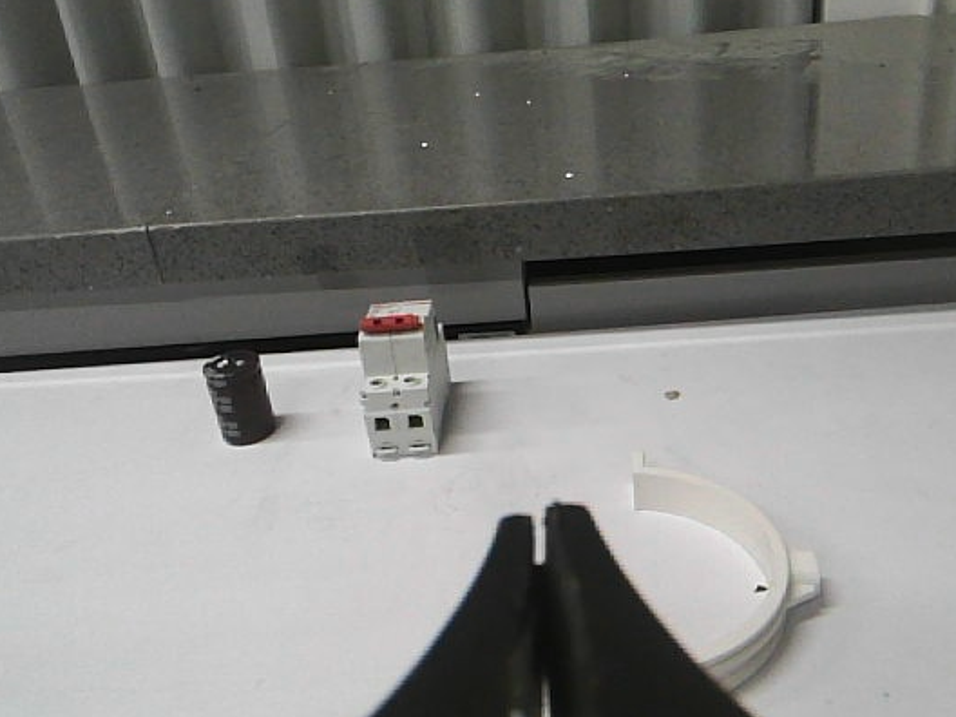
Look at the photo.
**How far apart, point to point, are the black cylinder at (x=239, y=401) and the white breaker at (x=401, y=381) (cm)?**
Roughly 9.7 cm.

**longest dimension the black cylinder at (x=239, y=401)
(in cm)**
Roughly 5.4 cm.

**what is distance of the white breaker at (x=401, y=381) to the camera
(in cm)**
Roughly 46.4 cm.

**What is the depth value of the black cylinder at (x=239, y=401) (cm)?**
Roughly 49.2 cm.

